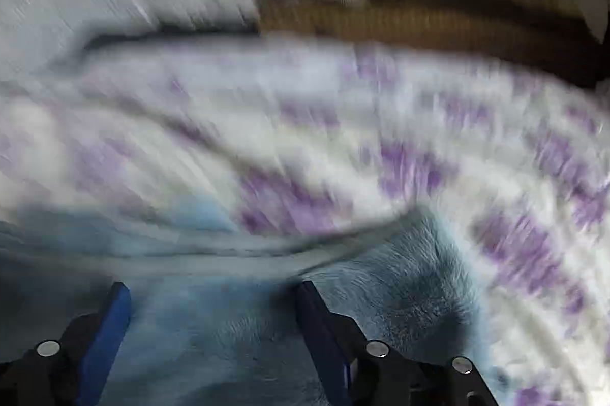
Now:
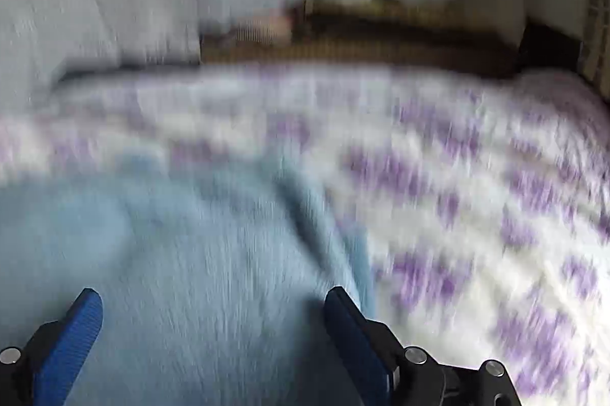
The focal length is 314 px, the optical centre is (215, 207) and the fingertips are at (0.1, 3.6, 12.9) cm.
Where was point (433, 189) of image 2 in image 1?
[564, 279]
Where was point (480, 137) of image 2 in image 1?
[603, 194]
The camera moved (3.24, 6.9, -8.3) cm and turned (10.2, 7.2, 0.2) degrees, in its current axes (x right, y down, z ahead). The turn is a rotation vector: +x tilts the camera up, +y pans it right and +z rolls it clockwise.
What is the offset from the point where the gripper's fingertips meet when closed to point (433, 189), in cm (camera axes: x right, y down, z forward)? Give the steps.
In image 1: (564, 279)
Lens distortion: too large to triangulate
Estimated depth ≈ 18.5 cm
Right of the camera ≈ 15.6 cm
Down from the camera ≈ -1.3 cm
Offset = (right, down, depth) - fingertips = (15.6, -1.3, 18.5) - (0.1, 3.6, 12.9) = (15.5, -4.9, 5.6) cm
Between the fingers? no
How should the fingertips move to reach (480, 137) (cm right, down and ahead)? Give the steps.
In image 1: (603, 194)
Lens distortion: too large to triangulate
Estimated depth ≈ 19.6 cm
Right of the camera ≈ 23.2 cm
Down from the camera ≈ -6.1 cm
Offset = (right, down, depth) - fingertips = (23.2, -6.1, 19.6) - (0.1, 3.6, 12.9) = (23.1, -9.7, 6.7) cm
Between the fingers? no
